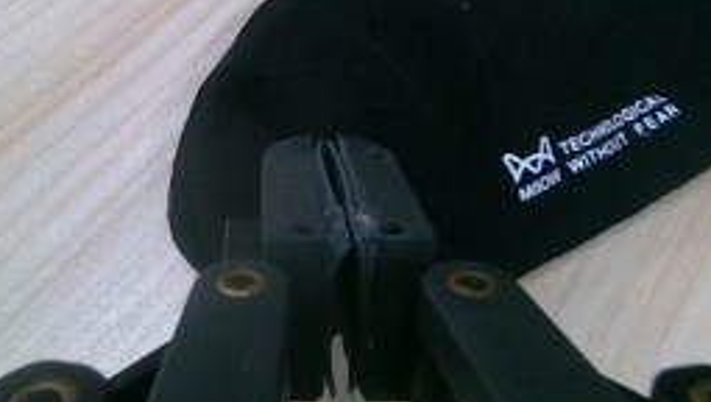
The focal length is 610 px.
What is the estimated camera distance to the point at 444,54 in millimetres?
133

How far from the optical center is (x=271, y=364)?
0.196ft

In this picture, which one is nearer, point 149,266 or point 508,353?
point 508,353

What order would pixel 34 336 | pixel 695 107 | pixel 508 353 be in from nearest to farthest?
pixel 508 353 < pixel 34 336 < pixel 695 107

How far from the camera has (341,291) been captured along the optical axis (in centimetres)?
8.5

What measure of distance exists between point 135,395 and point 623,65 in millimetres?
128

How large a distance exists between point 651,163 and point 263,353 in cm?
10.4

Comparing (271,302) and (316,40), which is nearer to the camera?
(271,302)

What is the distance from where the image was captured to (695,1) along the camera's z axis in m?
0.17

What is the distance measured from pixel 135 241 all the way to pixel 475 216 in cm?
6.7

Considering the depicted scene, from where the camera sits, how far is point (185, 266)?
0.383ft

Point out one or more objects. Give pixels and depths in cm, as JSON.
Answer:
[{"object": "logo", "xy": [586, 149], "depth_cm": 12.9}]

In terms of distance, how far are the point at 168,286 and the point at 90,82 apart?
0.164 ft

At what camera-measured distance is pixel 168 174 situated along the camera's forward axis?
0.12 m

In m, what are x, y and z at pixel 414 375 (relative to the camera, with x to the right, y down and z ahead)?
(0.007, 0.022, 0.082)

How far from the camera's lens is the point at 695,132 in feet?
0.47

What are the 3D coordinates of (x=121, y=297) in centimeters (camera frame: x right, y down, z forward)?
(-4.6, 1.9, 11.6)

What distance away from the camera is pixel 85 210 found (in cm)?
11.9
